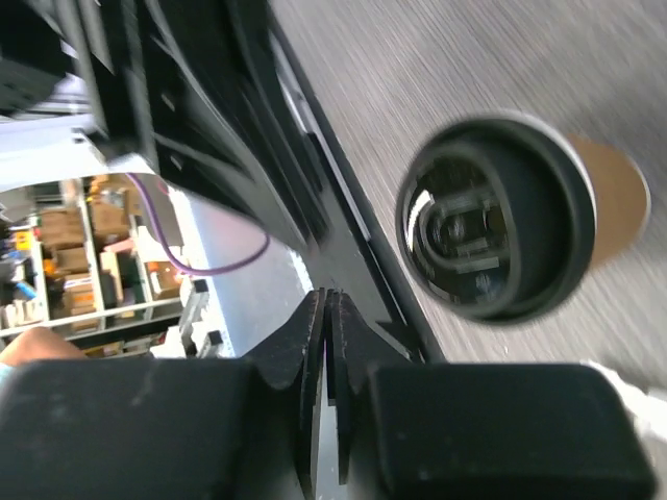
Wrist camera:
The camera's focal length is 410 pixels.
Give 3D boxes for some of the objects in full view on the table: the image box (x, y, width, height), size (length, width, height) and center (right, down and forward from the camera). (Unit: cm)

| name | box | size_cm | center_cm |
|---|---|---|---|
| paper cup with black lid | [396, 111, 254, 214] | [7.6, 7.5, 11.5] | [9.7, -1.7, 18.4] |

